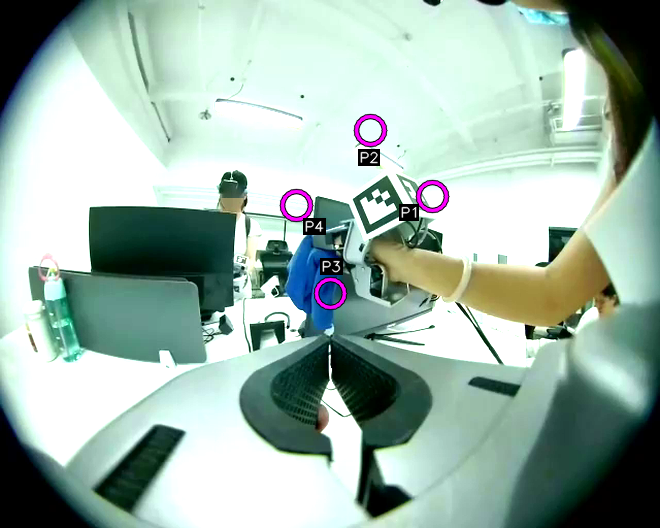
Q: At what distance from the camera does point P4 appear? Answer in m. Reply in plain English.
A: It's roughly 3.18 meters from the lens.
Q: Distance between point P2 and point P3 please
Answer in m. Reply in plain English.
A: About 3.38 meters.
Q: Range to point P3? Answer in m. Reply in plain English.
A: Roughly 0.27 meters from the viewpoint.
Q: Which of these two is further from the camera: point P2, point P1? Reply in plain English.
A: Point P1 is further.
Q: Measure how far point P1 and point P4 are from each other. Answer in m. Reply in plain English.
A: Estimated: 3.06 meters.
